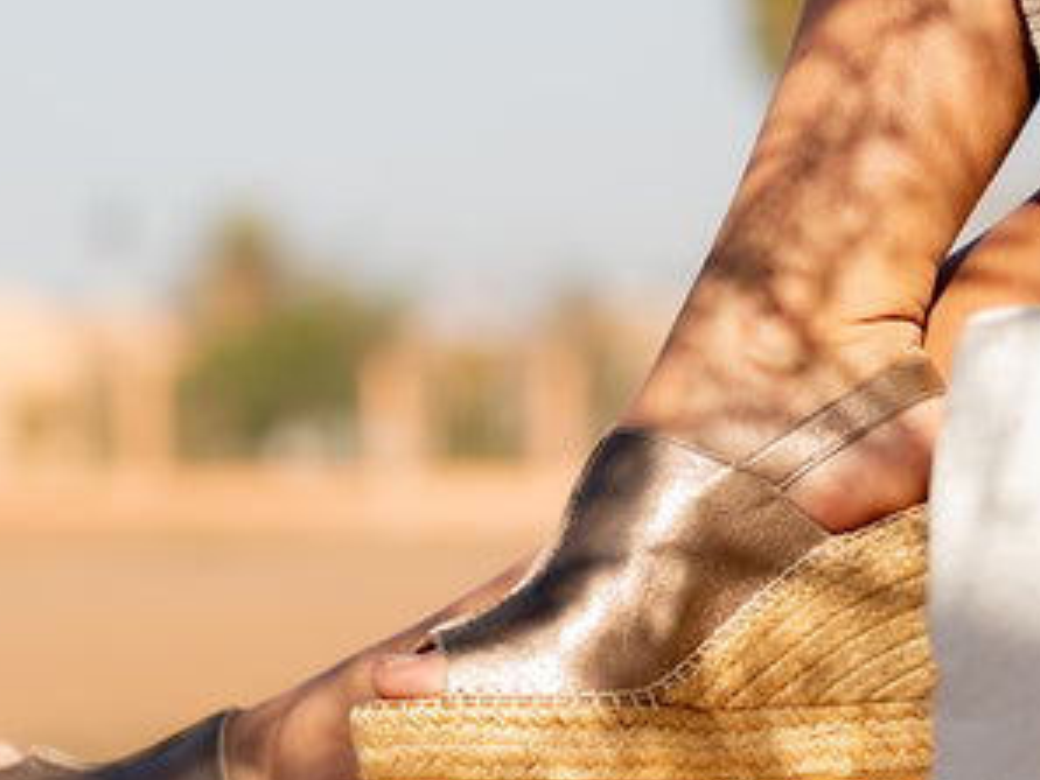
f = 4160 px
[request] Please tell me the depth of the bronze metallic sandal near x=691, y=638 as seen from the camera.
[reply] 4.3 ft
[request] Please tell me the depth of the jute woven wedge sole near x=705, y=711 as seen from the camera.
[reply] 4.3 ft
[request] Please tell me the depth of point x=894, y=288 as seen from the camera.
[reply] 4.5 ft
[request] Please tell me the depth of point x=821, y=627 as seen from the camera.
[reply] 4.4 ft
